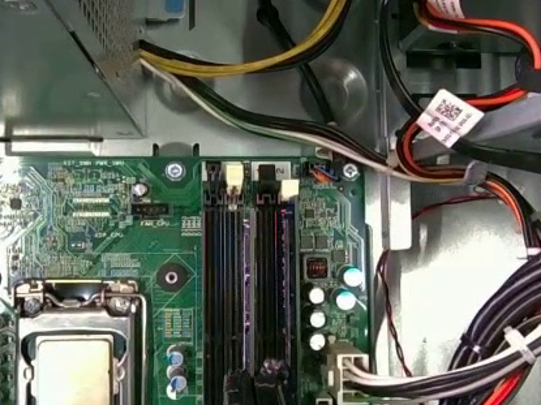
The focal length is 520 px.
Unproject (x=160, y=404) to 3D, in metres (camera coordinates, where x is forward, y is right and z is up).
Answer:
(0.206, -0.044, -0.081)

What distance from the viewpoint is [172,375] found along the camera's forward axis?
0.676 feet

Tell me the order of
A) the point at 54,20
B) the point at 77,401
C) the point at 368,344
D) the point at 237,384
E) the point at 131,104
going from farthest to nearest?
the point at 368,344, the point at 77,401, the point at 131,104, the point at 237,384, the point at 54,20

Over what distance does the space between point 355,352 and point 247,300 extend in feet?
0.148

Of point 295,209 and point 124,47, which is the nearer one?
point 124,47

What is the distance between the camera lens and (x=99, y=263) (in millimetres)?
205

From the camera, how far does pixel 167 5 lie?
22.4cm

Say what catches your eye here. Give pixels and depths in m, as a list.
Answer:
- green board (78,205): 0.205 m
- processor (73,377): 0.196 m

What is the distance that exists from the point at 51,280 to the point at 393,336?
145mm

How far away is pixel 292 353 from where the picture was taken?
203 mm

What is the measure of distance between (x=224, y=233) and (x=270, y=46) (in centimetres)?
8.7

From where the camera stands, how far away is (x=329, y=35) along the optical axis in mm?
174

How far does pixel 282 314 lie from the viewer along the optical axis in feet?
0.667

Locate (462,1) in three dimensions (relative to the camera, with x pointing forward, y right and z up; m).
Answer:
(0.168, 0.061, 0.064)

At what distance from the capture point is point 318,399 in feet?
0.679

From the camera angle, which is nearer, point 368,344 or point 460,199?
point 368,344

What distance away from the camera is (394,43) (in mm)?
230

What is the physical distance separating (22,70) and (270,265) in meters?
0.119
